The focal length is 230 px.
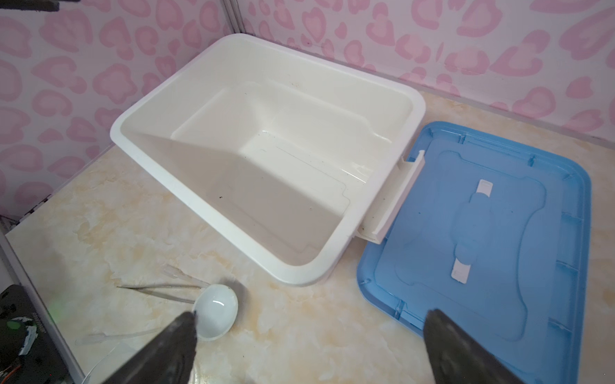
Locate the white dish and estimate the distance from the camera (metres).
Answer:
[217,311], 0.337 metres

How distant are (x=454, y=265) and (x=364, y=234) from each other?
0.197 m

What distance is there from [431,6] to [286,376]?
0.601 meters

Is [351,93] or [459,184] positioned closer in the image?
[351,93]

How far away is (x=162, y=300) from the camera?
0.359 metres

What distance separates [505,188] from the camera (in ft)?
1.190

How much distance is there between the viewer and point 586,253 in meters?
0.297

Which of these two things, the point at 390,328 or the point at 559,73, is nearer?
the point at 390,328

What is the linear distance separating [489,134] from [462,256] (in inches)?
8.53

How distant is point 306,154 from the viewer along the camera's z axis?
1.472ft

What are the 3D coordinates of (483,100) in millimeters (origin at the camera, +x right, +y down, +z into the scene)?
(361, -176, 476)

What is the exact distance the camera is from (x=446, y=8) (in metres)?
0.409

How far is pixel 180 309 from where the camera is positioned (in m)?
0.348

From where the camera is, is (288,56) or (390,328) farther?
(288,56)

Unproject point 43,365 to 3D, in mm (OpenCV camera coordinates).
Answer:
(-364, 224, 327)

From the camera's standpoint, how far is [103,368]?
1.065 ft

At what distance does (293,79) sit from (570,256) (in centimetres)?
43.7

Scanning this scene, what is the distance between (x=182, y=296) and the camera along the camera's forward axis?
35.7 centimetres
